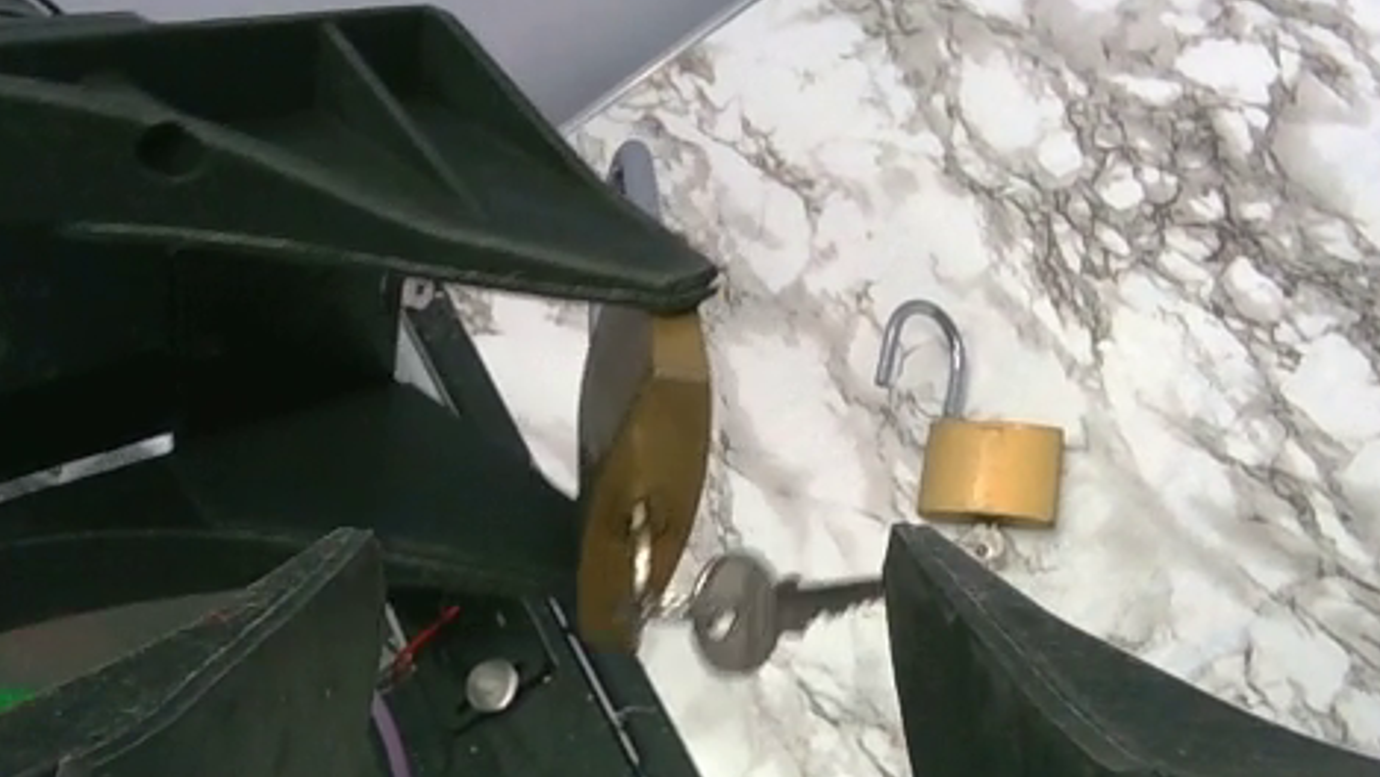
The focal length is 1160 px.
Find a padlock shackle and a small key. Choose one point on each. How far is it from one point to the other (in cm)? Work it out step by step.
Padlock shackle: at (910, 307), depth ≈ 64.8 cm
Small key: at (745, 607), depth ≈ 60.1 cm
Gap in the image plane ≈ 18.6 cm
Depth gap = 64.8 - 60.1 = 4.7 cm
Distance = √(gap in the image plane² + depth gap²) = √(18.6² + 4.7²) = 19.2 cm
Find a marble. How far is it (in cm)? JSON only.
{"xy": [1210, 86], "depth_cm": 64.4}
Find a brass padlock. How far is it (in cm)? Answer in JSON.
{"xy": [996, 469], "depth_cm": 56.6}
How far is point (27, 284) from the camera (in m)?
0.18
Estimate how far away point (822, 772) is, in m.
0.55
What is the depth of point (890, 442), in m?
0.62
